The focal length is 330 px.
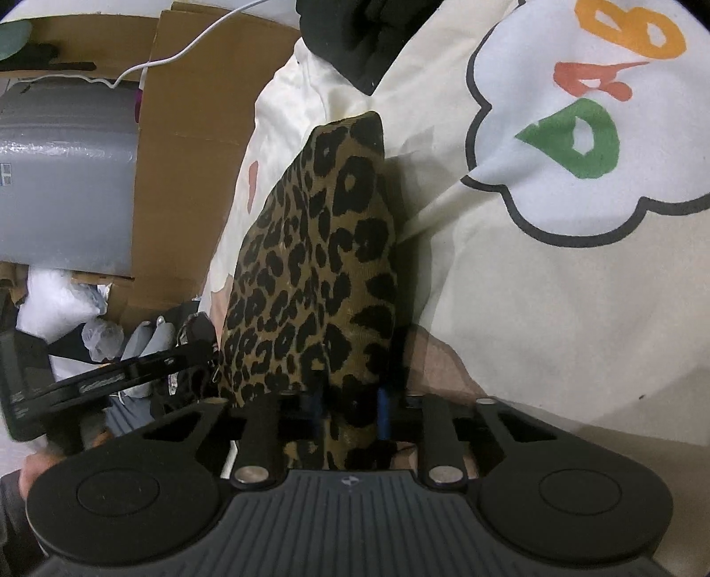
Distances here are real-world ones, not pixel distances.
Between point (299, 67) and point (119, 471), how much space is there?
1.456 ft

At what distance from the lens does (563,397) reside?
0.306 feet

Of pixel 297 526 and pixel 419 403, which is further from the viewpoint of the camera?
pixel 419 403

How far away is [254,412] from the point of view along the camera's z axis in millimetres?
85

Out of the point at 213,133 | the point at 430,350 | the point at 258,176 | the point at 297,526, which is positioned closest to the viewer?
the point at 297,526

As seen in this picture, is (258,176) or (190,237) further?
(190,237)

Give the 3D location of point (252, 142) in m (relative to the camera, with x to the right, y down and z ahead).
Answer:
(-0.161, -0.252, 0.464)

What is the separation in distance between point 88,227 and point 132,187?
214 mm

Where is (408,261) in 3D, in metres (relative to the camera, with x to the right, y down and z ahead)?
(0.028, -0.021, 0.168)

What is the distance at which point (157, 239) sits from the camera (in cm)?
72.7

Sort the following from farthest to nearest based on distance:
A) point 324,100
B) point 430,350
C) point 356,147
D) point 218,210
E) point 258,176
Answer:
point 218,210
point 258,176
point 324,100
point 430,350
point 356,147

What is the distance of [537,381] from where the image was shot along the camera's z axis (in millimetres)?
103

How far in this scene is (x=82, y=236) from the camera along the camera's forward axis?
689 millimetres

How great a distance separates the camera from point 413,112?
0.164 metres

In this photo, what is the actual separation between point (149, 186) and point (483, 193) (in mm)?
693

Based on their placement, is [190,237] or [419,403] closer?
[419,403]

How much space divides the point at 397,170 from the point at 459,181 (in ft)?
0.145

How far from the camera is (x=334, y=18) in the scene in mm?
184

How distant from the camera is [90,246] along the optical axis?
0.729 metres

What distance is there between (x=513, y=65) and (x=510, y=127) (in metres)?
0.032

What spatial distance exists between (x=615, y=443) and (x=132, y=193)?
901 mm

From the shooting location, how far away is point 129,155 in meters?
0.568

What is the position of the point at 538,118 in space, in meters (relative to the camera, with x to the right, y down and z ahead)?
(0.074, -0.073, 0.102)
